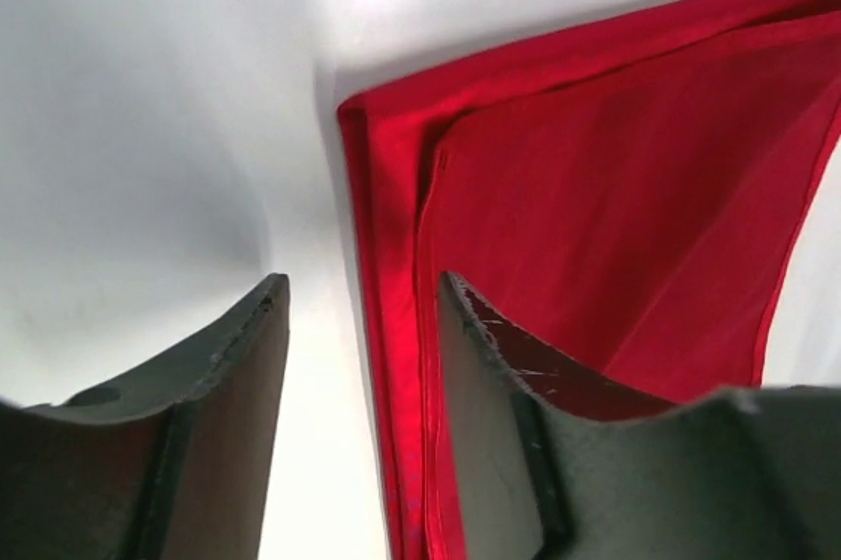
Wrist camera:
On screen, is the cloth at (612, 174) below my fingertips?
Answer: No.
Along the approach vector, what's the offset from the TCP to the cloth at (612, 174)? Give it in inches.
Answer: Something like 2.2 inches.
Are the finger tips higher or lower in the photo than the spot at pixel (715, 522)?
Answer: The finger tips are higher in the photo.
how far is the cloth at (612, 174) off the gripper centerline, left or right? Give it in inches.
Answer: Maybe 3.4 inches right.
